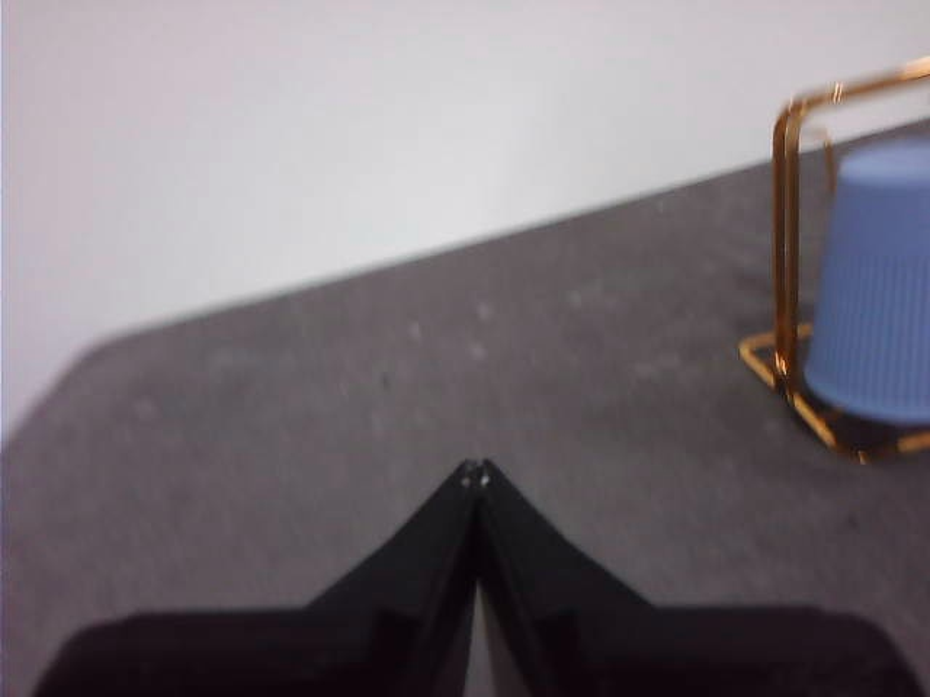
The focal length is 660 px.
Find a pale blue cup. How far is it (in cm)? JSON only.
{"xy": [866, 366], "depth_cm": 29.0}
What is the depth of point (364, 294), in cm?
68.9
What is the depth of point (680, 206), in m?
0.695
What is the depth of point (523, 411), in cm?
44.2
